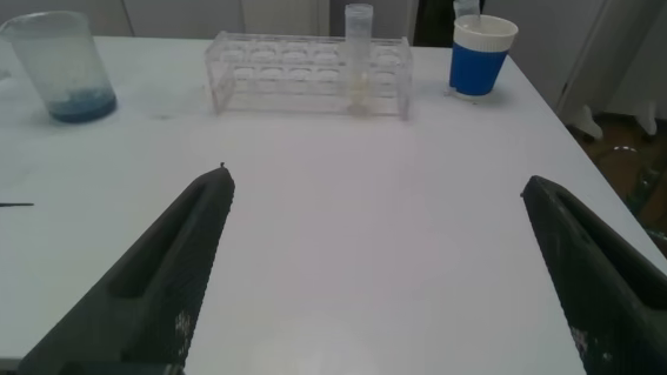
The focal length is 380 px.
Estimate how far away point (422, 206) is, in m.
0.358
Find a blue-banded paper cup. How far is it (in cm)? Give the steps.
Position in the image: (484, 40)
Edges: (480, 95), (487, 15)
Size in the image = √((487 - 480)² + (95 - 15)²) = 80 px
Physical size ≈ 10.4 cm
Depth = focal length · physical size / size in the image = 380 · 10.4 / 80 = 49.4 cm
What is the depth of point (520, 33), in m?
1.459
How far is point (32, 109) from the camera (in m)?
0.468
